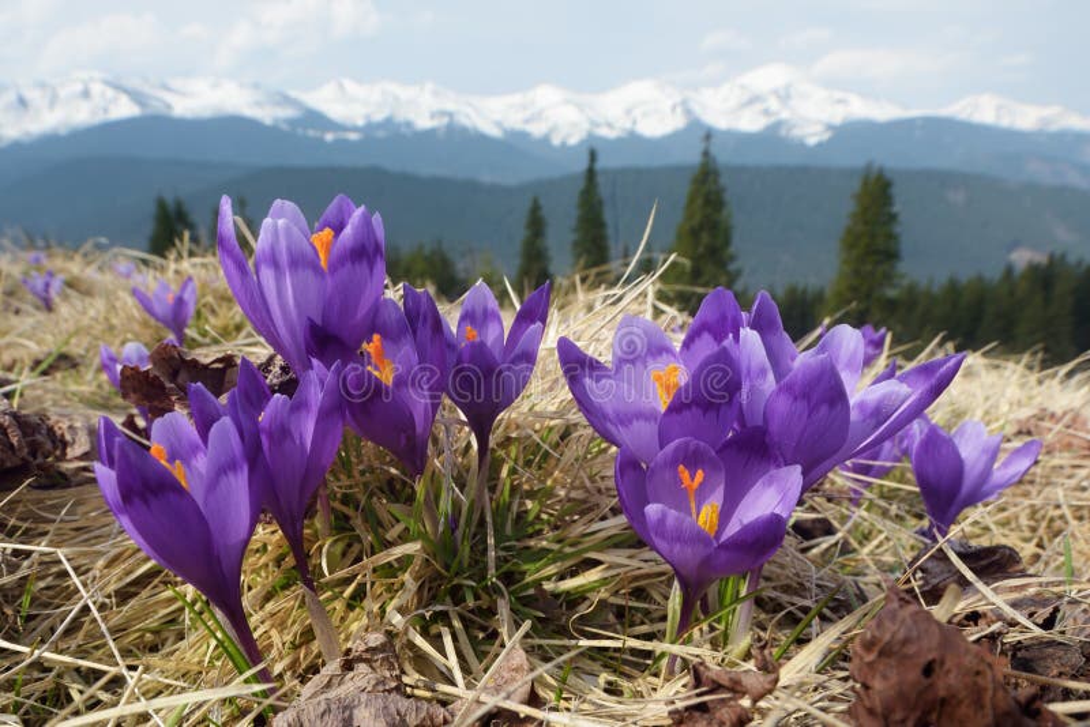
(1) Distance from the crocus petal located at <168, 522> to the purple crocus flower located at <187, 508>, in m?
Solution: Around 0.005 m
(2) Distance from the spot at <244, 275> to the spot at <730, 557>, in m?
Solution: Around 0.153 m
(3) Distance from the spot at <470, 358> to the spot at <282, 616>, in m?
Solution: Around 0.103 m
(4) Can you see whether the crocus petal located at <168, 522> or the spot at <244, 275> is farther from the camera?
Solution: The spot at <244, 275>
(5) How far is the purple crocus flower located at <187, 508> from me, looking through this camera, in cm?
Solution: Around 24.6 cm
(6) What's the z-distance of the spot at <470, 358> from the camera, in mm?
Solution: Around 295 mm
